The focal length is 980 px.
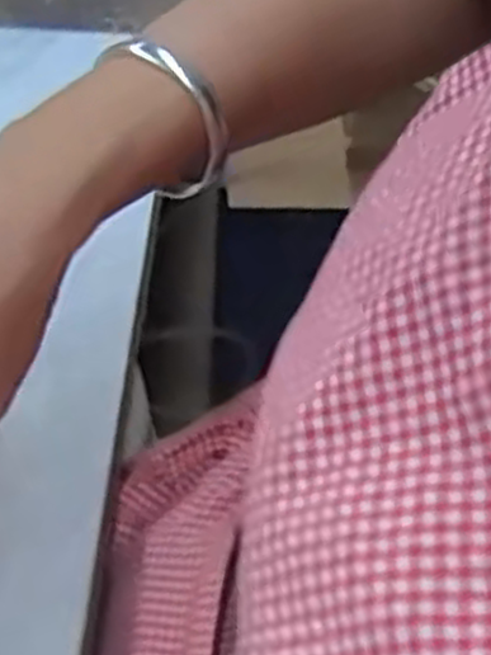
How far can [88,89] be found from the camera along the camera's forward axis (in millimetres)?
333

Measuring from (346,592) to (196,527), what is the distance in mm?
239

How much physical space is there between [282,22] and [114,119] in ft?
0.243

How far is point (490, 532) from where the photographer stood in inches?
7.05

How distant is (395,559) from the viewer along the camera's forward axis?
0.607 feet

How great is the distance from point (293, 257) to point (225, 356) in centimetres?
12.7

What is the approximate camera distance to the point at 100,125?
31.9 centimetres

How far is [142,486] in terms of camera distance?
0.491 meters

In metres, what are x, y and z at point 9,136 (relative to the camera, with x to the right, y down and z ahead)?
(-0.082, -0.066, 0.333)

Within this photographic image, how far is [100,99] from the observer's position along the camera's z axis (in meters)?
0.325

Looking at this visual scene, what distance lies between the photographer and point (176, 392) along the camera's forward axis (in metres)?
1.048

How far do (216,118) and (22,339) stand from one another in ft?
0.329

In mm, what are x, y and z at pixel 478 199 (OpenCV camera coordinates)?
(57, -31, 240)

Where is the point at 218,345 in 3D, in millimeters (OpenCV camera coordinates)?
(-28, 18, 1037)

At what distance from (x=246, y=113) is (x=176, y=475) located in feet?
0.678

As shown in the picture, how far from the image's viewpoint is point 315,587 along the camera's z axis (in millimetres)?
197

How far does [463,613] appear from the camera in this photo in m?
0.173
